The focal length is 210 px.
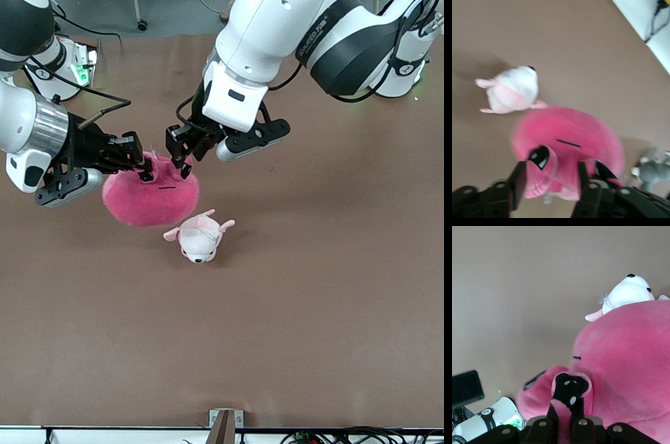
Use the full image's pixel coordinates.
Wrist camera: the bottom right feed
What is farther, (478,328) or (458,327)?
(458,327)

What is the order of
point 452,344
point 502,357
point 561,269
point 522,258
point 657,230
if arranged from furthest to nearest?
point 452,344
point 502,357
point 522,258
point 561,269
point 657,230

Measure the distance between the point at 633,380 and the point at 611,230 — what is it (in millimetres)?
466

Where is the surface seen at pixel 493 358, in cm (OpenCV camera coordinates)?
(-31.8, 11.0, 101.8)

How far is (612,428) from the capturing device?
0.109 meters

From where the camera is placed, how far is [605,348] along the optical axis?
18.9 cm

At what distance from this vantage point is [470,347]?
3.765ft

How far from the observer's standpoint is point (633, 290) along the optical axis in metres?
0.363

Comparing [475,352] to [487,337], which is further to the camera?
[475,352]

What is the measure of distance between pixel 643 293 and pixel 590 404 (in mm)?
274

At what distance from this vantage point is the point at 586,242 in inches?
22.45

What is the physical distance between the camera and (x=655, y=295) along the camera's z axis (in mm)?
477

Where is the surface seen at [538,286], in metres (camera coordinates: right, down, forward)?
(-0.077, -0.170, 0.725)

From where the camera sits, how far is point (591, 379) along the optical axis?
0.178 meters

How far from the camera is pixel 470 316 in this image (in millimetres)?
1073

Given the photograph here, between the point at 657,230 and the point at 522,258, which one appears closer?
the point at 657,230

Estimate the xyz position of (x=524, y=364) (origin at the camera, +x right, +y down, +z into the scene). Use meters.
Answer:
(-0.148, 0.120, 0.871)

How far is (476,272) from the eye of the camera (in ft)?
3.146

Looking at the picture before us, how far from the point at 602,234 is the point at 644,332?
0.438m

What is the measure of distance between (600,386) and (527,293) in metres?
0.646

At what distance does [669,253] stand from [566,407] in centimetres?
45.0

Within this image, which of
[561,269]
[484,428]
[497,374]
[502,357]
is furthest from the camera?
[497,374]

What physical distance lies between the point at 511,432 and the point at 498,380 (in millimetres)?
971
